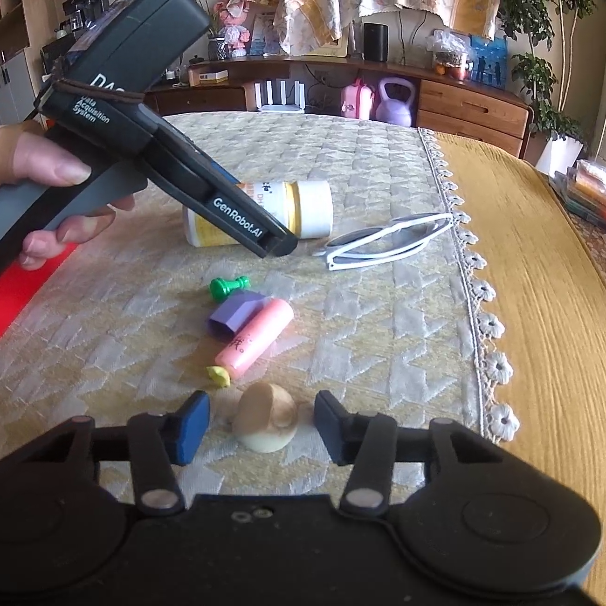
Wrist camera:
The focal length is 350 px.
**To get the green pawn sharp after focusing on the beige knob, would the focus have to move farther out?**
yes

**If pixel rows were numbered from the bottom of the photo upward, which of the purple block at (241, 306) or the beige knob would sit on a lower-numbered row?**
the beige knob

